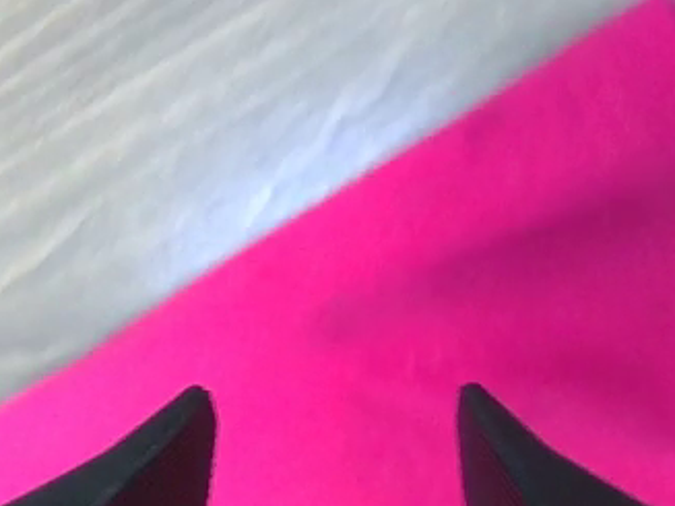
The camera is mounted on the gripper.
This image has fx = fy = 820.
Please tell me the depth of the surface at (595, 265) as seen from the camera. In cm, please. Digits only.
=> 19.0
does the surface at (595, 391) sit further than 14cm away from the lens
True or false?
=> True.
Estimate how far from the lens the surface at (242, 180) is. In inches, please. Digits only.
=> 8.9
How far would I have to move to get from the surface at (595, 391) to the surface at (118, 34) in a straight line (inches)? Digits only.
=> 6.3
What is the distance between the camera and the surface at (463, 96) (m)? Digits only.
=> 0.196
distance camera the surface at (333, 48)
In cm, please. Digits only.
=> 20.7
